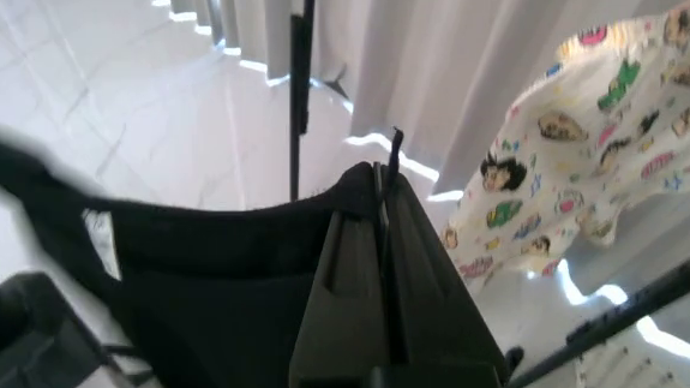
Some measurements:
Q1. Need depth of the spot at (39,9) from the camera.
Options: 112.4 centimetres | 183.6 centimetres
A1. 183.6 centimetres

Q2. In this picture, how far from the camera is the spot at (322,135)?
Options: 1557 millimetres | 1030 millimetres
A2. 1557 millimetres

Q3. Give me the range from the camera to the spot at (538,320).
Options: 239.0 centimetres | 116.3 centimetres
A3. 116.3 centimetres

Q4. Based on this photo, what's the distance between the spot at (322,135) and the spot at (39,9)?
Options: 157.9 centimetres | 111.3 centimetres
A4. 157.9 centimetres

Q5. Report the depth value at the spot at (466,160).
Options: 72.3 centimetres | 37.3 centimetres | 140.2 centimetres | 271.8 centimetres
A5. 140.2 centimetres

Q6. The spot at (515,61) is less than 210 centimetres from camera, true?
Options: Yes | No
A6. Yes

